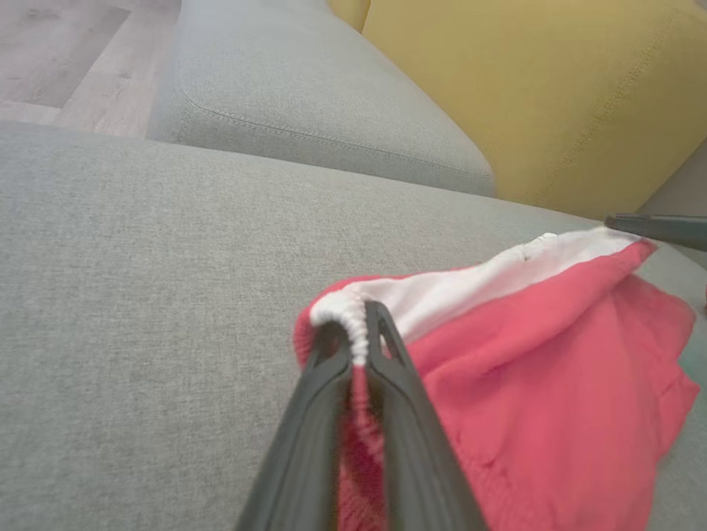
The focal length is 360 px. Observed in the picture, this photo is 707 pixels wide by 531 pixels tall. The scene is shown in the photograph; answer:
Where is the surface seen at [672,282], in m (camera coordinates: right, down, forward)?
(0.364, 0.020, 0.399)

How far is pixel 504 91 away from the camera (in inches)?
27.24

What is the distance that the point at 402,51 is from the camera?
40.85 inches

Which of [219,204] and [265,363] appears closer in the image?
[265,363]

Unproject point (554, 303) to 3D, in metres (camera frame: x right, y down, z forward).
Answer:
(0.102, 0.019, 0.181)

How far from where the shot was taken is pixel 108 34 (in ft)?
4.42

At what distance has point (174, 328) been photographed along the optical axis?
0.16 metres

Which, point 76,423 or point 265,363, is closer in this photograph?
point 76,423

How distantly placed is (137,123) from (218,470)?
3.607ft

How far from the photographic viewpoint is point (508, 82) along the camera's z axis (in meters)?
0.69

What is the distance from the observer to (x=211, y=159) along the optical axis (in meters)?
0.28

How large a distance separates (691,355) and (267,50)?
684mm

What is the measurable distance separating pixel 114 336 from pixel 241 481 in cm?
7.8

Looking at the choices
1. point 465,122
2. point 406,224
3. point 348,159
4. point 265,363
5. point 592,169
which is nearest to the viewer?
point 265,363

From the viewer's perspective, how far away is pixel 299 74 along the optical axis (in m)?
0.56

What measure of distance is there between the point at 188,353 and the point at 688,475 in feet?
0.91

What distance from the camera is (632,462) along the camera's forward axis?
0.509 feet

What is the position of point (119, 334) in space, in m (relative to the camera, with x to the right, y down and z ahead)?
(-0.096, 0.028, 0.147)

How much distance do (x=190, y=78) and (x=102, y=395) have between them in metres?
0.47

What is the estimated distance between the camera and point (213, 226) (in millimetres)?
214

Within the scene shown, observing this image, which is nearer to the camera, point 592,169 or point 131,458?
point 131,458

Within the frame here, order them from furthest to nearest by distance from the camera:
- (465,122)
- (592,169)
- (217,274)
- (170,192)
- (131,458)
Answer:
(465,122) → (592,169) → (170,192) → (217,274) → (131,458)

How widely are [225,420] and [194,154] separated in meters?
0.21
